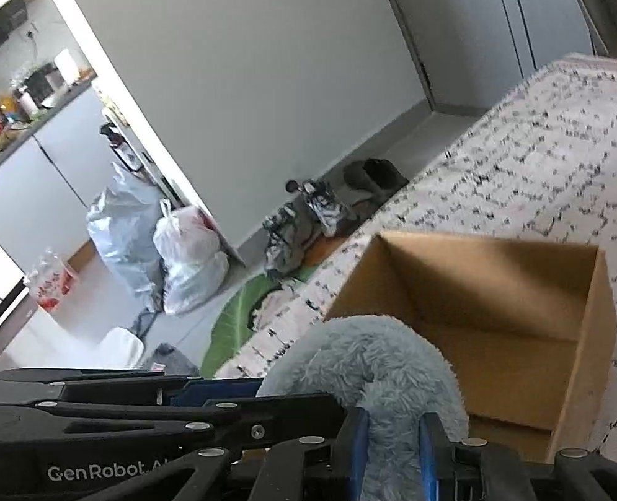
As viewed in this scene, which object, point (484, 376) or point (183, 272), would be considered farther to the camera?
point (183, 272)

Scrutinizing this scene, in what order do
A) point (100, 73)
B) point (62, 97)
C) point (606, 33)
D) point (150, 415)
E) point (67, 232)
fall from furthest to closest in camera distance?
1. point (67, 232)
2. point (62, 97)
3. point (100, 73)
4. point (606, 33)
5. point (150, 415)

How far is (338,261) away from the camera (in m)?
0.465

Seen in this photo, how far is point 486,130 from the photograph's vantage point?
20.56 inches

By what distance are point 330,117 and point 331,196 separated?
0.327 metres

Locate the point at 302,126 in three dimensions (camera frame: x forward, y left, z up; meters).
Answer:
(1.478, 0.029, 0.405)

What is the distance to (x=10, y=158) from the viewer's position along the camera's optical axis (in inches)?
80.44

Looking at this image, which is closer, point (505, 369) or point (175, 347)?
point (505, 369)

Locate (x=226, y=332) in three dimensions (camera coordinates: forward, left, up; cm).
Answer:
(128.3, 23.5, -22.5)

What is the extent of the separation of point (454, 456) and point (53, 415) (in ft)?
0.399

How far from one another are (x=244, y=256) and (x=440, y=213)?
3.483 ft

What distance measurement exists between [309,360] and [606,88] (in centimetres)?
55.5

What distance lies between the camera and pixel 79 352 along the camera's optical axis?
169.5 cm

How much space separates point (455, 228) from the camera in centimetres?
42.6

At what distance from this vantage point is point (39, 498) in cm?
8.9

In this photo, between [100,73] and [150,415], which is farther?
[100,73]

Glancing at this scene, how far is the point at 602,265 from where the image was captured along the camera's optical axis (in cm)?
20.8

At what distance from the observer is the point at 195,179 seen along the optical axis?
52.94 inches

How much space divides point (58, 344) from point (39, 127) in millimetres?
1110

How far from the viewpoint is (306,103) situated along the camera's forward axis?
1459 mm

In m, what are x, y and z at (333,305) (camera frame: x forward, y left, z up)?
(0.293, -0.016, -0.035)

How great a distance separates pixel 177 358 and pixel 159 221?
1.475ft

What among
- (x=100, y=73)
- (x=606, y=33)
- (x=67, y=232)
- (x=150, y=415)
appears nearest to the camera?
(x=150, y=415)
